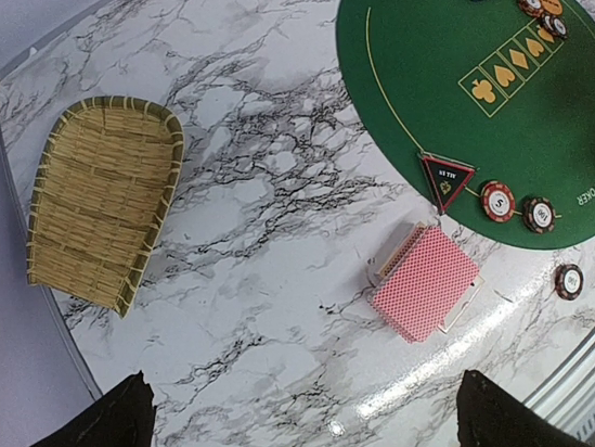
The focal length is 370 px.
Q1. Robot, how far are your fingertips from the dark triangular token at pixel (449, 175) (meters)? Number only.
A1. 0.317

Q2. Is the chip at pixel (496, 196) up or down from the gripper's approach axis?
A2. down

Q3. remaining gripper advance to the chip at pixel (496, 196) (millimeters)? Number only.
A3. 259

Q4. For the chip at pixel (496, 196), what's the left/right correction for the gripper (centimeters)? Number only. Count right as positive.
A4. 20.5

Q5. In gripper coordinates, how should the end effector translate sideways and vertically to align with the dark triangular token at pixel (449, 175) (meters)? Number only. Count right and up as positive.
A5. [0.152, -0.029]

